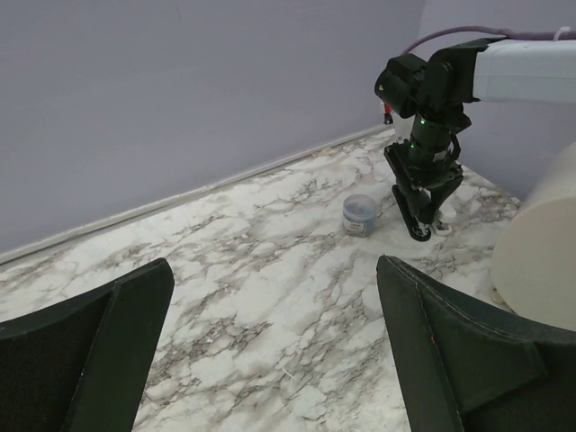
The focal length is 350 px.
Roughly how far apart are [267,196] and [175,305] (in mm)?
286

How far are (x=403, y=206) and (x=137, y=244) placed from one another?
1.644ft

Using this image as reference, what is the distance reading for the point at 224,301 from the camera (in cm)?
54.7

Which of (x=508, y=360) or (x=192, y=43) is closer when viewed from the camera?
(x=508, y=360)

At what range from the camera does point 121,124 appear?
602 millimetres

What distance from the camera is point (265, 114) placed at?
73.6 cm

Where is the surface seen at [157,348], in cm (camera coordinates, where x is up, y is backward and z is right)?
(-18.0, -49.3, -18.8)

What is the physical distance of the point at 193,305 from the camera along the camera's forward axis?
54.3cm

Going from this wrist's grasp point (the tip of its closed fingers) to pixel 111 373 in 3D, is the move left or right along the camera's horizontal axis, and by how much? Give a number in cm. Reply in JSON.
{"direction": "left", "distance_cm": 4.3}

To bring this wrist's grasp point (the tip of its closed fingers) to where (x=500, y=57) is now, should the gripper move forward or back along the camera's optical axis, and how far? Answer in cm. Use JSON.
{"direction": "forward", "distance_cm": 20.2}

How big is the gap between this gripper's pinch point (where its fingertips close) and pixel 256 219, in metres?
0.531

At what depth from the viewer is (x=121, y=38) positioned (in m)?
0.527

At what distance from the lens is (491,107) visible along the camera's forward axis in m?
0.728

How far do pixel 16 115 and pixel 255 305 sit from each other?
0.453 m

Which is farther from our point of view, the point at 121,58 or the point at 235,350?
the point at 121,58

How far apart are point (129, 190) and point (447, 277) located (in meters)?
0.598

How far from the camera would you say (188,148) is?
0.692 meters

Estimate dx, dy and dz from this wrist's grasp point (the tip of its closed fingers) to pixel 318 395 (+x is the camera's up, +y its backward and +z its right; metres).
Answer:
(-0.203, -0.295, 0.041)

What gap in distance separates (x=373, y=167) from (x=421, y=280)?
0.703 m

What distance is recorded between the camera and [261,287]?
56.4 centimetres

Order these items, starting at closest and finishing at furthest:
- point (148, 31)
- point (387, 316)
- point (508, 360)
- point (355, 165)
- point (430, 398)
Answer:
1. point (508, 360)
2. point (430, 398)
3. point (387, 316)
4. point (148, 31)
5. point (355, 165)

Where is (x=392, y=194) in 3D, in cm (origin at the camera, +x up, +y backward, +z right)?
(5.3, -71.9, 20.7)

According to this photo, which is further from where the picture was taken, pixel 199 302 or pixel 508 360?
pixel 199 302

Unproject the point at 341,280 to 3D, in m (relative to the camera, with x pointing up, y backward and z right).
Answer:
(-0.096, -0.571, 0.081)

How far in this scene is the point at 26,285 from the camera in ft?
1.888

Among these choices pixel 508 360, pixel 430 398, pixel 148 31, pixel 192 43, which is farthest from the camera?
pixel 192 43

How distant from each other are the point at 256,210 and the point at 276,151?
183 mm
